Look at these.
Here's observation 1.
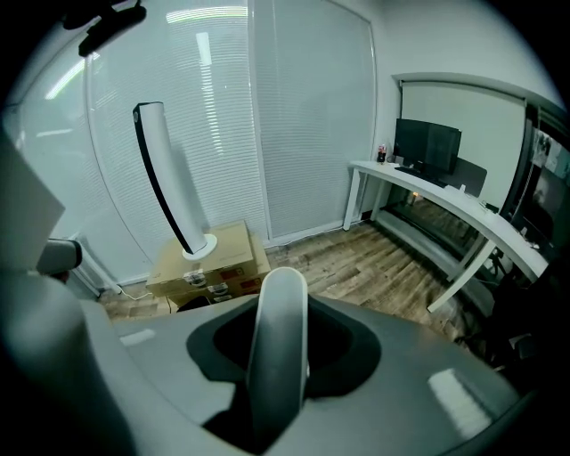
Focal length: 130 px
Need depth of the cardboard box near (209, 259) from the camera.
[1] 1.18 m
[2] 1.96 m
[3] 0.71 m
[3]
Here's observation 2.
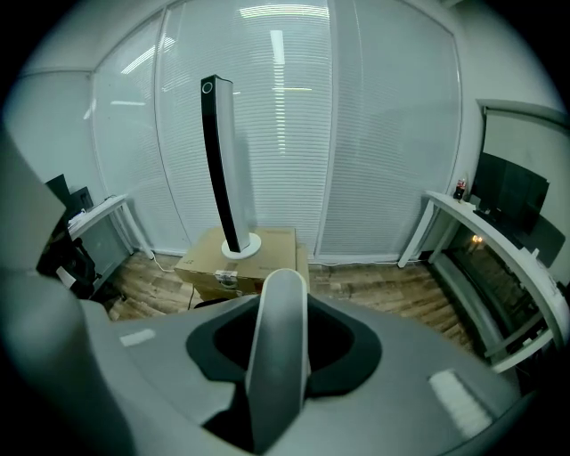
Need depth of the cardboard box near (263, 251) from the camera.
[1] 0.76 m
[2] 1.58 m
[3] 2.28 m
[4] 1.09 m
[1]
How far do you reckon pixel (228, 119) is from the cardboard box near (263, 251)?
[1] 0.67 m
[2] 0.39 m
[1]
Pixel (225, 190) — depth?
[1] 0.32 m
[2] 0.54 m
[2]
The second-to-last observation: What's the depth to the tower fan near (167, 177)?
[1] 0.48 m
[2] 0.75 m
[1]
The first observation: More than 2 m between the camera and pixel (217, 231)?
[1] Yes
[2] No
[2]
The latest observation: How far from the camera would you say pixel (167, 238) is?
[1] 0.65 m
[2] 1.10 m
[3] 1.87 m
[2]
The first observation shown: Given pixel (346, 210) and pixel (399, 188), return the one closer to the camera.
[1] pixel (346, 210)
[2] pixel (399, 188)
[1]
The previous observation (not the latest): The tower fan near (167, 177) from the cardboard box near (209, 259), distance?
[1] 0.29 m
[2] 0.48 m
[2]
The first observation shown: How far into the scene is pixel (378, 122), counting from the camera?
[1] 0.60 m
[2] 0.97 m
[2]
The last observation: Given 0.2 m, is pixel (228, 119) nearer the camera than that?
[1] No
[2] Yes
[1]
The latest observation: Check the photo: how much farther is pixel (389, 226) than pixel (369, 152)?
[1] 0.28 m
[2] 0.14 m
[1]
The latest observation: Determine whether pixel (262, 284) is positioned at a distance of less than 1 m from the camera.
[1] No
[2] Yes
[2]
